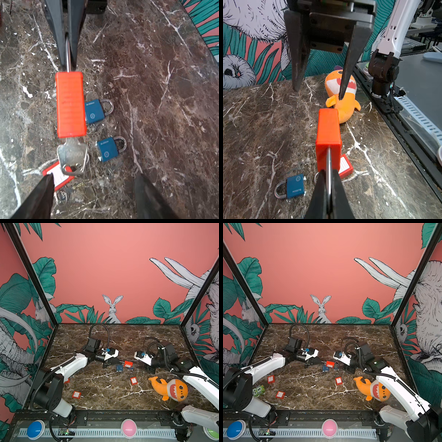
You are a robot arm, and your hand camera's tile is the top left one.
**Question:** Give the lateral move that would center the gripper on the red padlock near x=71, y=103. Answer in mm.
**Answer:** left: 15

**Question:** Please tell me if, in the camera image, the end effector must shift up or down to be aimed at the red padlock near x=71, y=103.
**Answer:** up

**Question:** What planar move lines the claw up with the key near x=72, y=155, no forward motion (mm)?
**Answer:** left: 14, up: 1

